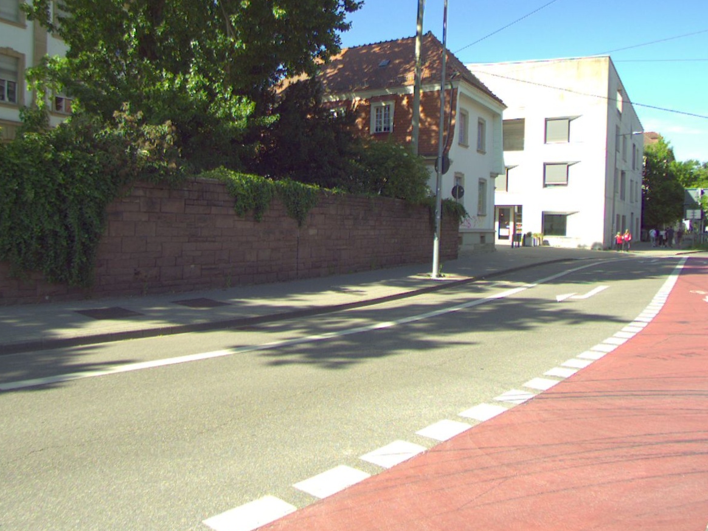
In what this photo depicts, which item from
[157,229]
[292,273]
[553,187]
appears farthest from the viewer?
[553,187]

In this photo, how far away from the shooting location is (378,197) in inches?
793

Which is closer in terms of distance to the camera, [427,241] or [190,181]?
[190,181]

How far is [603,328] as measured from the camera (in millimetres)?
10549

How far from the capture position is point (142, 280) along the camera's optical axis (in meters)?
11.7

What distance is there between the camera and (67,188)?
988 centimetres

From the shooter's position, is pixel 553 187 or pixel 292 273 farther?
pixel 553 187

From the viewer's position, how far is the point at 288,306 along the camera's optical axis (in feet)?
37.2

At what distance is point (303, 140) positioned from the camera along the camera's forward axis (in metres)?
18.6

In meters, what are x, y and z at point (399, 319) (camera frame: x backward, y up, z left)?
(-10.89, -0.90, -0.75)

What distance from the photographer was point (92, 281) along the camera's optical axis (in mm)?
10437

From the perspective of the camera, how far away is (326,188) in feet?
56.2

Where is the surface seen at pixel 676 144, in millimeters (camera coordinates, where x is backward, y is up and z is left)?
(-76043, 13636, -36722)

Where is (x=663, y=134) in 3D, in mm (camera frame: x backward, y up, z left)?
(-76802, 15004, -35803)

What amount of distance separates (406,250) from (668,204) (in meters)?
62.9

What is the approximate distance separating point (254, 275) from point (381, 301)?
10.4ft

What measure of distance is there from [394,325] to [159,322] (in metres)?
3.79

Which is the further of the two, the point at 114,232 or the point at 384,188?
the point at 384,188

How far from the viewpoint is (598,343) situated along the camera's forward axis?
9000mm

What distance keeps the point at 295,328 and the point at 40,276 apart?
183 inches

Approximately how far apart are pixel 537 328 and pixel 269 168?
11.3 meters

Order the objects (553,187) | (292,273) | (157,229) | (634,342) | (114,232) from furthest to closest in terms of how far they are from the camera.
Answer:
(553,187) > (292,273) > (157,229) > (114,232) > (634,342)

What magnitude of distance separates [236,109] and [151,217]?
474 centimetres
